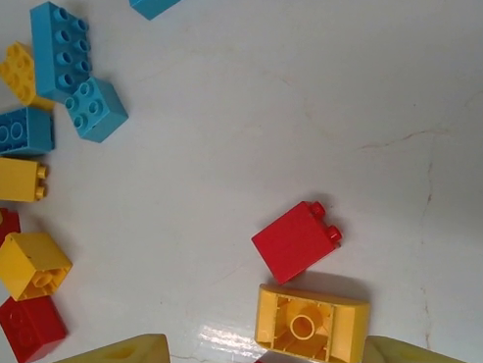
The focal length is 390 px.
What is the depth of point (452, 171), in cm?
19.5
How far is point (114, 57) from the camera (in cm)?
28.2
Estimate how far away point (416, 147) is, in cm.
20.2
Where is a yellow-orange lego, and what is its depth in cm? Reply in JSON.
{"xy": [15, 70], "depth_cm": 29.2}
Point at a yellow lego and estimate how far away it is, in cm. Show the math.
Location: (30, 265)
Opposite edges: (7, 236), (52, 293)
Size in pixels = √((52 - 7)² + (293 - 236)²) = 73 px
True size ≈ 5.4 cm
Distance from the camera = focal length × true size / size in pixels = 390 × 5.4 / 73 = 28.8 cm
